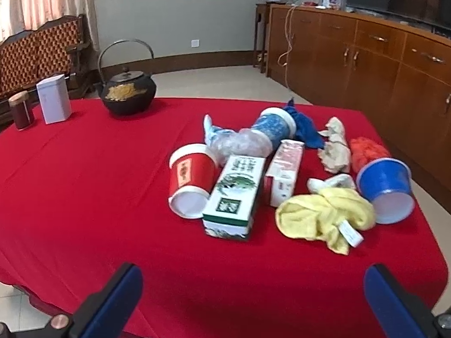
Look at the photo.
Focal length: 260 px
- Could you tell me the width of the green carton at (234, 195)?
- approximately 5.4 cm
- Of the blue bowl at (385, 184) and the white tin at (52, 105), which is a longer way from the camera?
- the white tin
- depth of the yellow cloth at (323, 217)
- approximately 29.6 cm
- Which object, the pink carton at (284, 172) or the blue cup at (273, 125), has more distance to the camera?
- the blue cup
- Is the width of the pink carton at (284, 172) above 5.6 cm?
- no
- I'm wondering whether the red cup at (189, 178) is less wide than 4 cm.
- no
